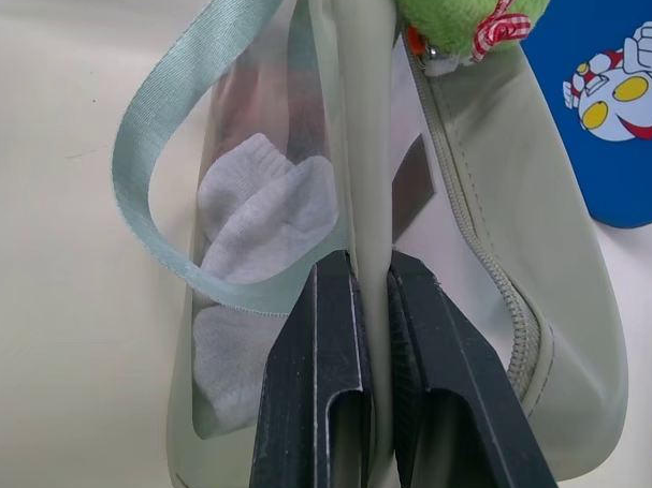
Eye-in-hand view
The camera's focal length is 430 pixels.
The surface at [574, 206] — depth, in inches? It's about 4.5 inches away.
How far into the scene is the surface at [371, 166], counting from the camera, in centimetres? Depth: 8.6 centimetres.
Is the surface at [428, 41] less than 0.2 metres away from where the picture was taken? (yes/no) Yes
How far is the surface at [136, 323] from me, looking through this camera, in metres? Maybe 0.171 metres.
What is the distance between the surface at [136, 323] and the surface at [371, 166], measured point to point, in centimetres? About 13.0 centimetres, straight-line.
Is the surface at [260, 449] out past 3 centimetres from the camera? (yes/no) Yes
